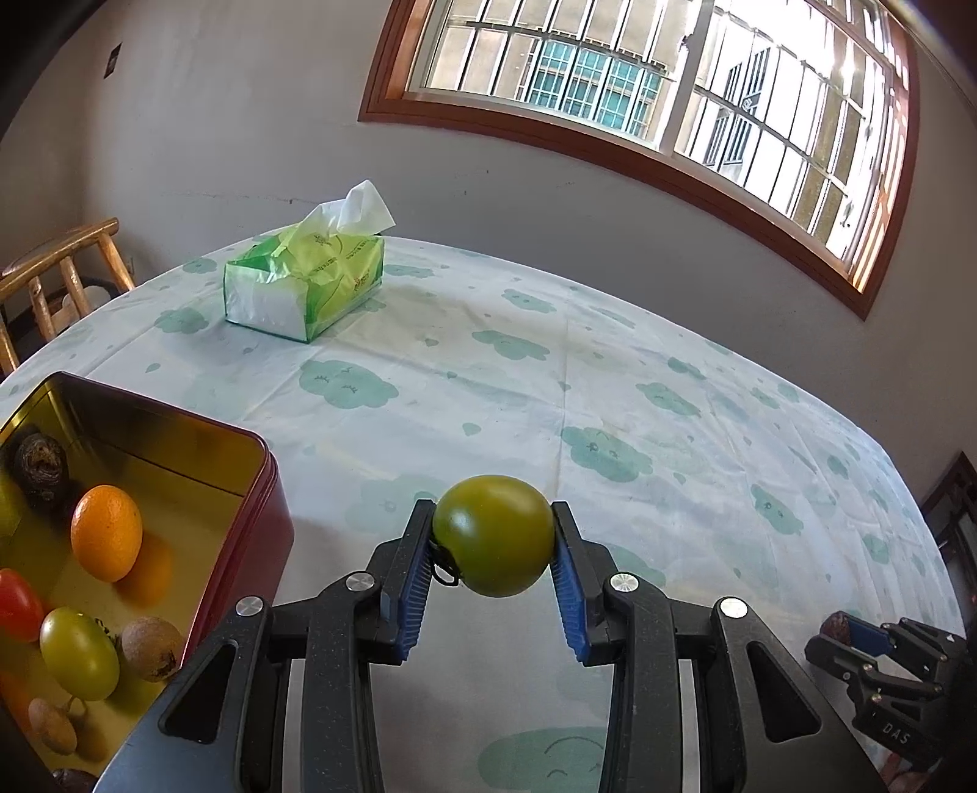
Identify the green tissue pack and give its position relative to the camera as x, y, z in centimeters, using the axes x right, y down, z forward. (-13.2, -10.2, 23.9)
